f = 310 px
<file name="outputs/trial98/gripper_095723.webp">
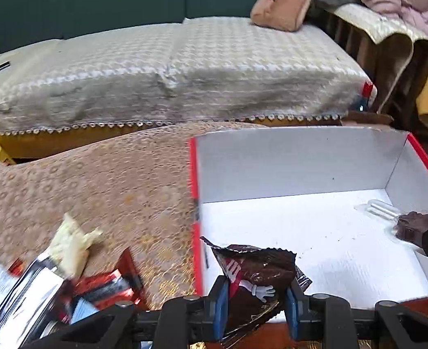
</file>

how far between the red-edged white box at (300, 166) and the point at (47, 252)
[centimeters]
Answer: Somewhere around 32.1 centimeters.
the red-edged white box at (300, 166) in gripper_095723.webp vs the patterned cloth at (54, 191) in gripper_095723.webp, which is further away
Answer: My answer is the patterned cloth.
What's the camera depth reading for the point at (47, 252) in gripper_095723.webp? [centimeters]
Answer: About 30.7 centimeters from the camera.
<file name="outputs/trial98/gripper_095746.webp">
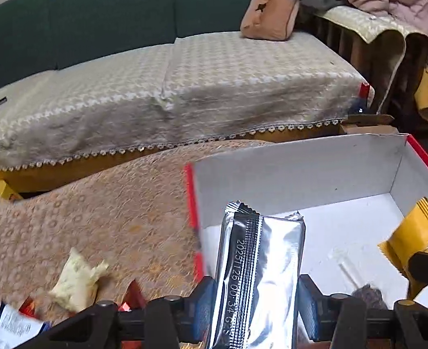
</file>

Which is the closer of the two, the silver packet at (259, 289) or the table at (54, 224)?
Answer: The silver packet.
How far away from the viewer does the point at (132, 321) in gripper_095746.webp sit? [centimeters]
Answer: I'd say 8.9 centimeters.
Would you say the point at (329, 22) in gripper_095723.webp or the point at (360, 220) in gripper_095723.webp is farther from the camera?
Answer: The point at (329, 22) in gripper_095723.webp is more distant.
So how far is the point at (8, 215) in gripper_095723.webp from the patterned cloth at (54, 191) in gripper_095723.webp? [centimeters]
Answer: I'd say 8.7 centimeters.
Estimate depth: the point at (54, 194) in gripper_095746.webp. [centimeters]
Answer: About 48.7 centimeters from the camera.
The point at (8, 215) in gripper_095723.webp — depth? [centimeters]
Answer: I'd estimate 39.3 centimeters.
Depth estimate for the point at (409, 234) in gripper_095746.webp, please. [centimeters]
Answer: Approximately 15.9 centimeters.
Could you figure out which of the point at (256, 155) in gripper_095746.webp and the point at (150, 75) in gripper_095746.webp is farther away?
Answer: The point at (150, 75) in gripper_095746.webp sits farther back.
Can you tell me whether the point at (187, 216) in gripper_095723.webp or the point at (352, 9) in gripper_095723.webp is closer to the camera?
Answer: It's the point at (187, 216) in gripper_095723.webp.
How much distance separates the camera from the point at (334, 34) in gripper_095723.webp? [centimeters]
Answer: Approximately 113.7 centimeters.
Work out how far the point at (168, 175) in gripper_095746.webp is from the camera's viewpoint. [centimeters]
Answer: I'd say 48.3 centimeters.
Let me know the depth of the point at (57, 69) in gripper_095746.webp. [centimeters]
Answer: Roughly 134.8 centimeters.
